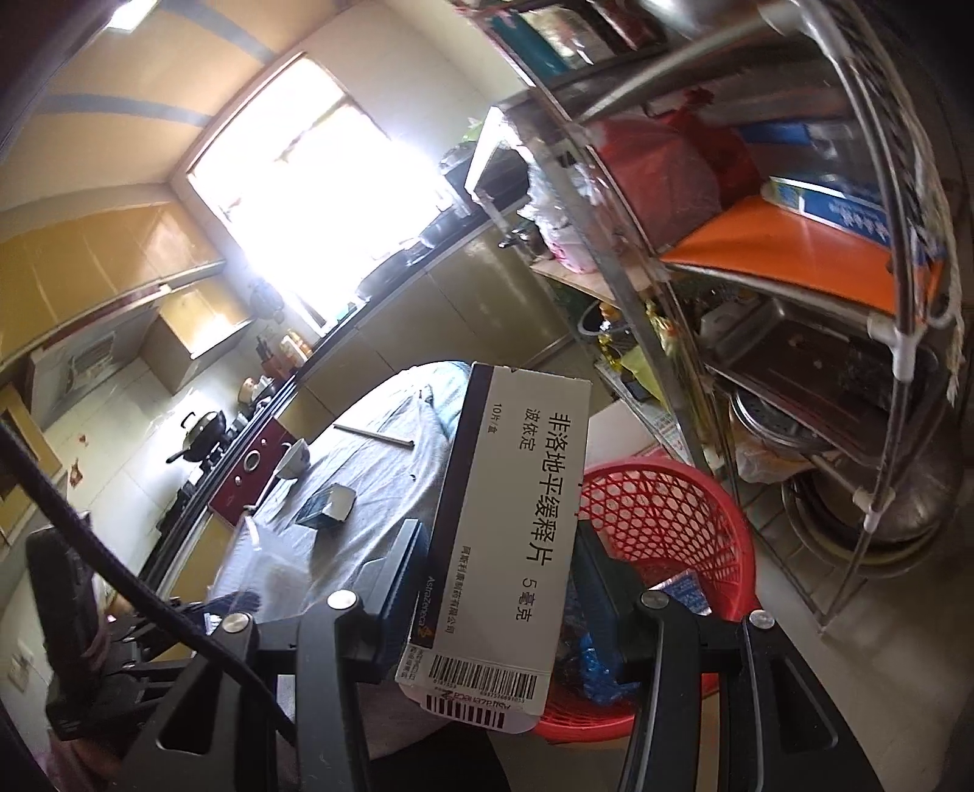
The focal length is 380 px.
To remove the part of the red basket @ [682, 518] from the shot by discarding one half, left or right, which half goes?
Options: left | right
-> right
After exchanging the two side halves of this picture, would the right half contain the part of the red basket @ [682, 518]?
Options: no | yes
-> no
